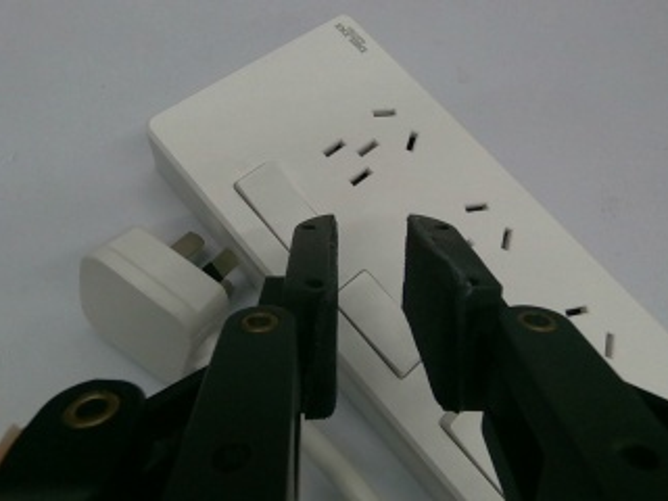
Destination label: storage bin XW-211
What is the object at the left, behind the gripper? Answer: A white electrical plug
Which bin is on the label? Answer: XW-211
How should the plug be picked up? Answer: Grip it by its plastic body, not by the metal pins or the cord.
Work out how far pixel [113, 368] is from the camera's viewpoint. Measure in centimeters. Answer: 13.4 centimeters.
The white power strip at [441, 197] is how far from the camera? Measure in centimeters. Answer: 14.3 centimeters.
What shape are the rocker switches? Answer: Rectangular
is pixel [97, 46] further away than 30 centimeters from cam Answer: No.
